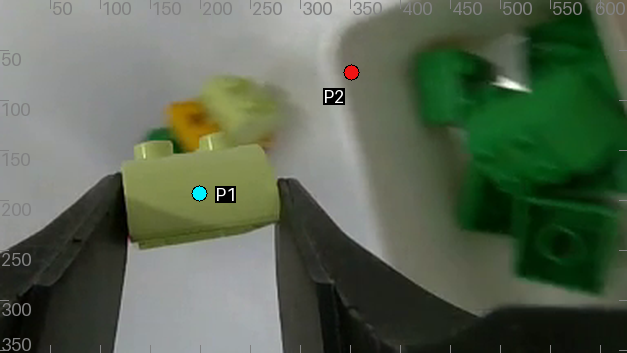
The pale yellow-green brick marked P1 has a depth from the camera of 13.0 cm.
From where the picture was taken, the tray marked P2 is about 26.3 cm away.
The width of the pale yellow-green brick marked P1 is 1.9 cm.
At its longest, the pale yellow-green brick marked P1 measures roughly 3.1 cm.
